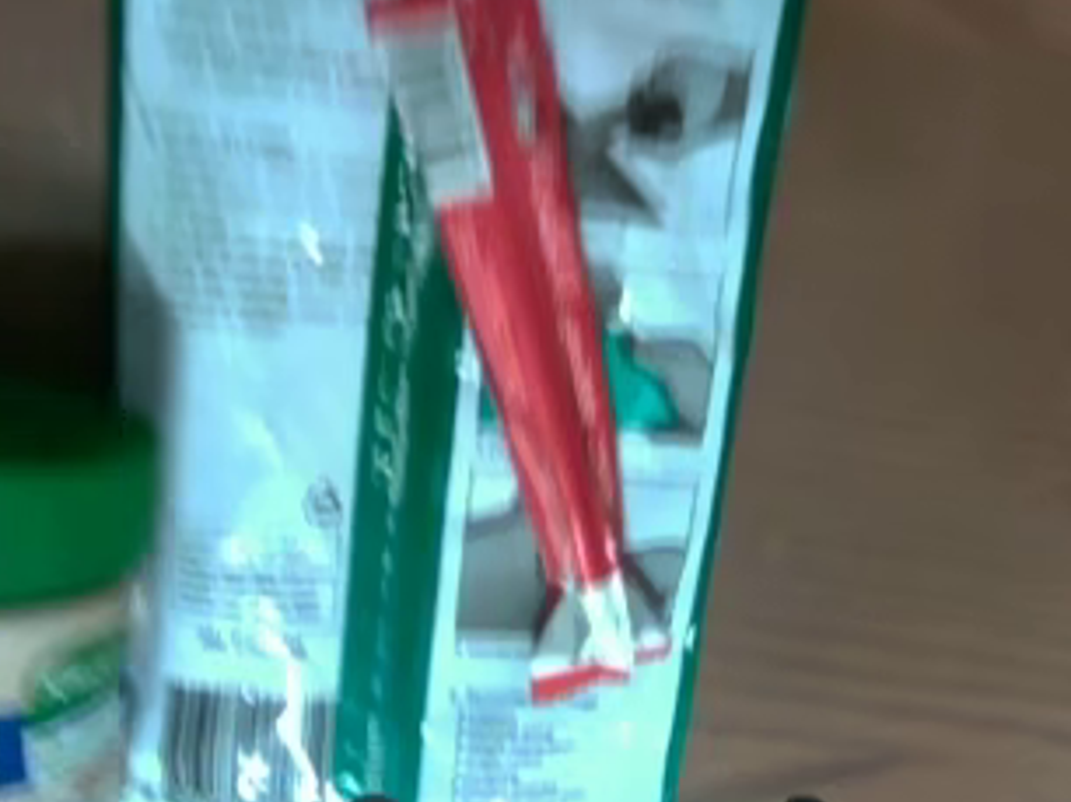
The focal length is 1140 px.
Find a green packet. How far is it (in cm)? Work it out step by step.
Position in the image: (344, 590)
Opposite edges: (124, 369), (736, 385)
Apparent span = sqrt((736 - 124)^2 + (385 - 369)^2) = 612 px
True span ≈ 12.9 cm
Depth = focal length * true span / apparent span = 1140 * 12.9 / 612 = 24.0 cm
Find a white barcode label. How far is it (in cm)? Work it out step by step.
Position in the image: (421, 50)
Opposite edges: (417, 26), (458, 200)
Apparent span = sqrt((458 - 417)^2 + (200 - 26)^2) = 179 px
True span ≈ 3.3 cm
Depth = focal length * true span / apparent span = 1140 * 3.3 / 179 = 21.0 cm
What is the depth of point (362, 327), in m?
0.23
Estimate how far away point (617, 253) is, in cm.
23.8
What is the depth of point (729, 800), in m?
0.30
